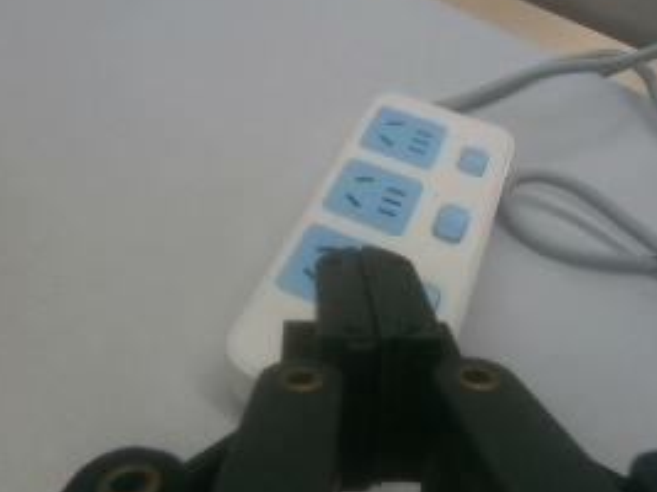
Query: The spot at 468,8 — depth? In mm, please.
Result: 401 mm
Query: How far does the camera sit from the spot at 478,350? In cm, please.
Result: 21.5 cm
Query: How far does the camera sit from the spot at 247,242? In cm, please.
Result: 23.6 cm
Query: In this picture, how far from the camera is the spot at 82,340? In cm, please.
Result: 19.9 cm
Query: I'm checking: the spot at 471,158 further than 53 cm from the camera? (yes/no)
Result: No
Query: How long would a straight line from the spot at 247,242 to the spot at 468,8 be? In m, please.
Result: 0.277 m
